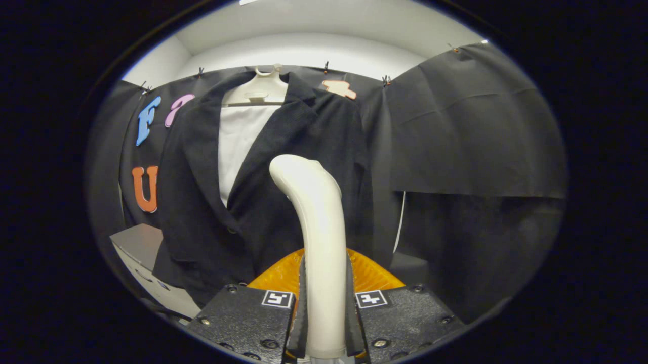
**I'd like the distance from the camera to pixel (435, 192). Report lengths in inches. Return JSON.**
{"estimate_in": 19.5}

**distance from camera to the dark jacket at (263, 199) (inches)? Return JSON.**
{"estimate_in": 8.3}

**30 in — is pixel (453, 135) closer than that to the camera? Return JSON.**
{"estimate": true}

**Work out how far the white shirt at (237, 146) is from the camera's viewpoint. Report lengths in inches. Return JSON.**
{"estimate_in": 8.4}

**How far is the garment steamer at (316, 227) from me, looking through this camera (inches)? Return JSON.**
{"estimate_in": 4.3}

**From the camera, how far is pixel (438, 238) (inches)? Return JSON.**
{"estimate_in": 20.9}

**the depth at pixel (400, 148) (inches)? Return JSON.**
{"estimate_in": 26.8}

